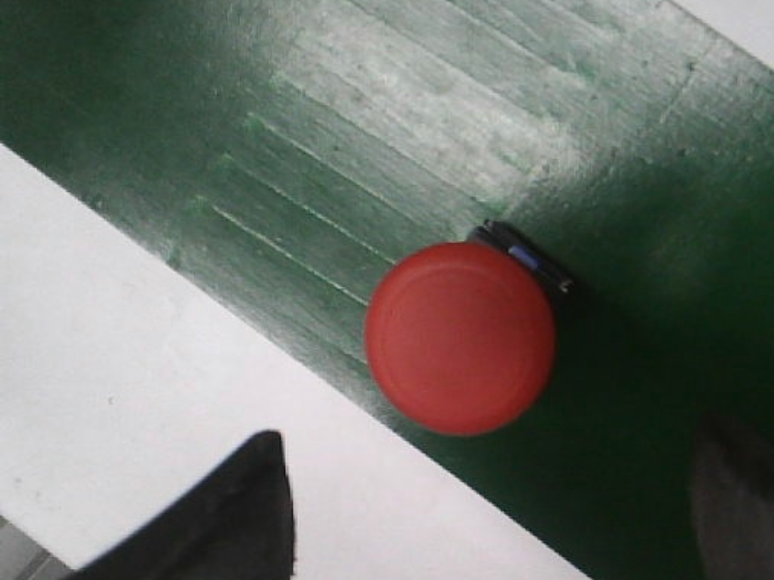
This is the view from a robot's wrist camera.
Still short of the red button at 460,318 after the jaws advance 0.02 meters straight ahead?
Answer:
yes
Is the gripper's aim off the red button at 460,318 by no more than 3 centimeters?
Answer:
yes
